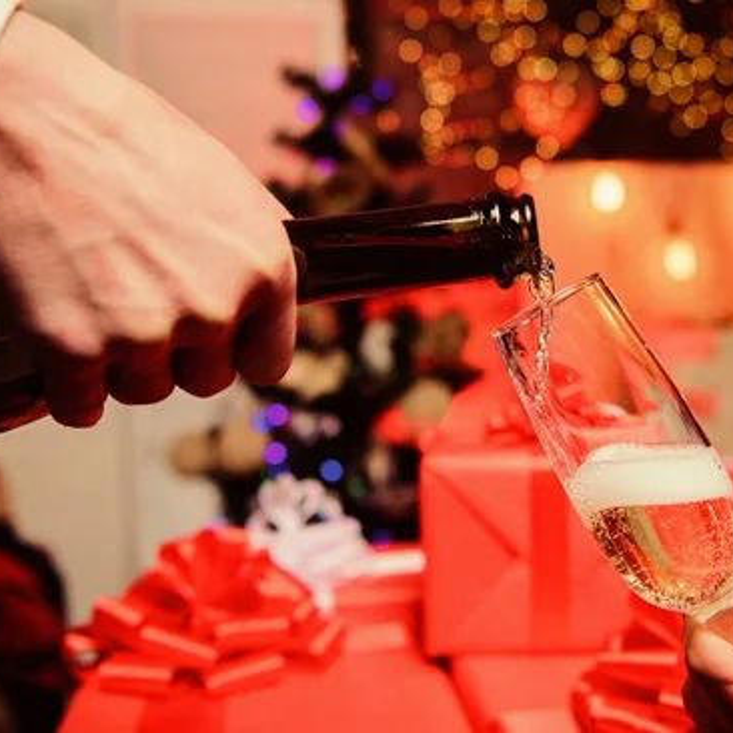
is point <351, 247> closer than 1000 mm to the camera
yep

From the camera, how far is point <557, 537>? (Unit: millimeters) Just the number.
1110

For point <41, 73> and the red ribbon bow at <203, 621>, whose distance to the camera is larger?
red ribbon bow at <203, 621>

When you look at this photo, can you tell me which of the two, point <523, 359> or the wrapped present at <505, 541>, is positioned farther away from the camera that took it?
wrapped present at <505, 541>

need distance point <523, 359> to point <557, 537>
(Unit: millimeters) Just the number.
325

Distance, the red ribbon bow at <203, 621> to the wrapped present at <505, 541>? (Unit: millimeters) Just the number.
221

